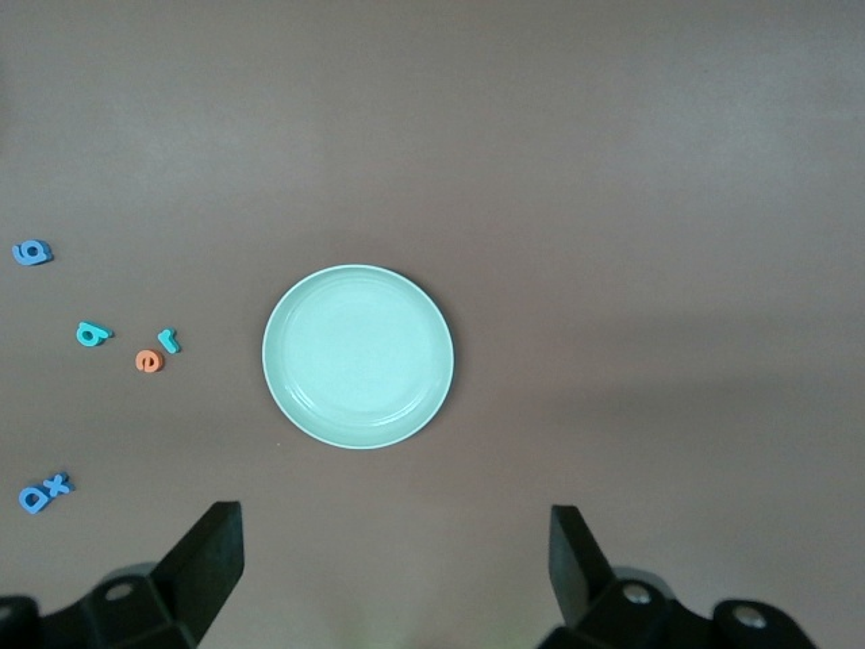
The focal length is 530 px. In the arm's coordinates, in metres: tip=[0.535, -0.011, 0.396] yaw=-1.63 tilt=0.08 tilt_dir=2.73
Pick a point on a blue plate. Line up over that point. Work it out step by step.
Blue plate: pixel (358, 345)
Where the gripper would land: (431, 315)
Gap right in the image ≈ -0.078 m
Gap up in the image ≈ -0.034 m
Image right, in the arm's axes = (cos(yaw), sin(yaw)) = (cos(-1.63), sin(-1.63)) = (-0.059, -0.998)
Image up, in the arm's axes = (-sin(yaw), cos(yaw)) = (0.998, -0.059)
Move = gap right × image right + gap up × image up = -0.078 × (-0.059, -0.998) + (-0.034) × (0.998, -0.059) = (-0.029, 0.080) m
New position = tip + move = (0.535, -0.011) + (-0.029, 0.080) = (0.506, 0.069) m
Distance to move = √((-0.029)² + 0.080²) = 0.085 m
Lined up to begin with (within 0.02 m)? 0.085 ≥ 0.02, so no
